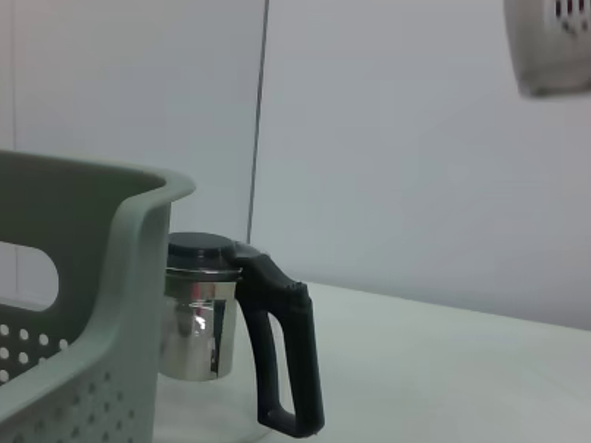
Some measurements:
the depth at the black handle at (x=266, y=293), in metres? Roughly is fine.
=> 0.51 metres
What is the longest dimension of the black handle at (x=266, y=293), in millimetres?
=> 111 millimetres
